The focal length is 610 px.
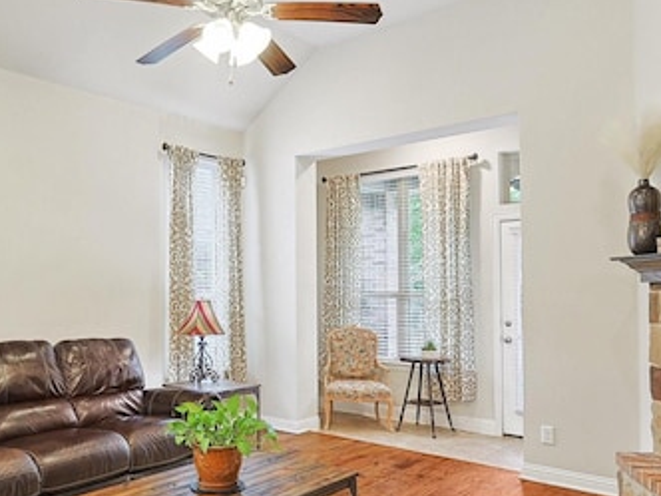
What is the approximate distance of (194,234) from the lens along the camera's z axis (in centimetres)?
566

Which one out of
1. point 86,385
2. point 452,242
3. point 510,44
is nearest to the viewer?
point 86,385

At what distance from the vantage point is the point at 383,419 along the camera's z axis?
6437 mm

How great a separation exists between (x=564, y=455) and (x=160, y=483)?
2984mm

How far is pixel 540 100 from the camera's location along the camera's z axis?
4.67 metres

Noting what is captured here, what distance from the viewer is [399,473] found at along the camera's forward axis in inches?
179

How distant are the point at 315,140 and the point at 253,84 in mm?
799

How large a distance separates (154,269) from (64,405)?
5.60ft

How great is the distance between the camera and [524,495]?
4.15m

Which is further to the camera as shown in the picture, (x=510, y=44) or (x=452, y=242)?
(x=452, y=242)

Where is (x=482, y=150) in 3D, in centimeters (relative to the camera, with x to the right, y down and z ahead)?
(140, -90, 626)

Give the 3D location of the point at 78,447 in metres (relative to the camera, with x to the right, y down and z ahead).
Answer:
(-1.44, 1.14, 3.22)

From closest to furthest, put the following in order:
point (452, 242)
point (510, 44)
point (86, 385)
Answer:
point (86, 385) → point (510, 44) → point (452, 242)

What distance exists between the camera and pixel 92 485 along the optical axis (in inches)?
128

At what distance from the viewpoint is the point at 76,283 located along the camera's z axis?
464 cm

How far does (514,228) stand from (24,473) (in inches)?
189

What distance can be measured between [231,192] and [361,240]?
159 centimetres

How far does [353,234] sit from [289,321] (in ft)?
4.70

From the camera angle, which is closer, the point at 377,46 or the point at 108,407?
the point at 108,407

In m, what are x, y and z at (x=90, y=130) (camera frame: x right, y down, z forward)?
(-1.97, -0.96, 4.88)

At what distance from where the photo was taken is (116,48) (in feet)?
15.4

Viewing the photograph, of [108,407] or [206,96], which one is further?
[206,96]

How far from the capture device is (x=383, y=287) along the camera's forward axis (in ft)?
22.0
